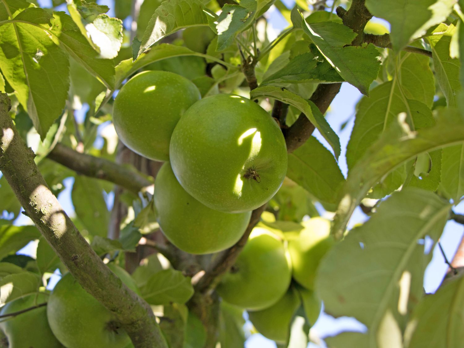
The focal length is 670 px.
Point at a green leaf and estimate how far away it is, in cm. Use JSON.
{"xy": [153, 57], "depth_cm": 48.0}
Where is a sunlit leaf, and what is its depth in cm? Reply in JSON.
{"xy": [304, 109], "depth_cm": 40.5}
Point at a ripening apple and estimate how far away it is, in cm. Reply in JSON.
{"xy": [229, 153], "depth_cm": 41.0}
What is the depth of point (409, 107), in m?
0.480
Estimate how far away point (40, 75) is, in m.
0.473
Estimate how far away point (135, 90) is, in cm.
46.9
